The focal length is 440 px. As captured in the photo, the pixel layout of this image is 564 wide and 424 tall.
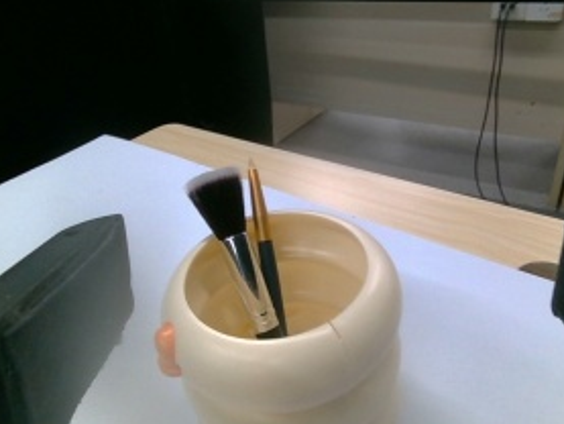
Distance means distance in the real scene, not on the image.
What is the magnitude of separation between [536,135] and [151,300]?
133.5 centimetres

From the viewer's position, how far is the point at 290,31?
1592mm

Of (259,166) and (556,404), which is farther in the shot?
(259,166)

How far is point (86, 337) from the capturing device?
0.248 feet

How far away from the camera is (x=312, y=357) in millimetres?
152

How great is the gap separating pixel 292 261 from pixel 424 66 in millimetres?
1324

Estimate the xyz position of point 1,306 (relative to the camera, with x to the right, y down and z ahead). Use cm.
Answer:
(-3.8, 1.3, 6.1)

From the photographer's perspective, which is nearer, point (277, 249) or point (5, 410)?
point (5, 410)

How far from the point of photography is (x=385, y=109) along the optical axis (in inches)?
60.40

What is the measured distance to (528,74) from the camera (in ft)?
3.998

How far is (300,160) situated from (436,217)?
18.3 cm

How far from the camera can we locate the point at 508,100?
1285 mm

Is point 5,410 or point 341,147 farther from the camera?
point 341,147

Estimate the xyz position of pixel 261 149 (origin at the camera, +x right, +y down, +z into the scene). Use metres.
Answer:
(-0.025, -0.078, 0.552)

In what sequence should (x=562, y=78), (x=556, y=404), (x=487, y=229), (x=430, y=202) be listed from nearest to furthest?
(x=556, y=404), (x=487, y=229), (x=430, y=202), (x=562, y=78)

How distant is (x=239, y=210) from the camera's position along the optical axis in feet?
0.669

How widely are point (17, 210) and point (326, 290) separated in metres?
0.370

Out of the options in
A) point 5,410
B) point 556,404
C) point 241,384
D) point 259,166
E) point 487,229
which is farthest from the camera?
point 259,166

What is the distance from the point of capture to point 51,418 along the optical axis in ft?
0.222

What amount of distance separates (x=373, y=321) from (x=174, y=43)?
1.445 meters

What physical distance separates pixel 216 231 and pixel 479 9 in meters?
1.290

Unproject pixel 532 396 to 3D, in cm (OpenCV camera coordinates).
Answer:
(13.0, 9.6, 22.5)

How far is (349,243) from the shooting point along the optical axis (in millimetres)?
201
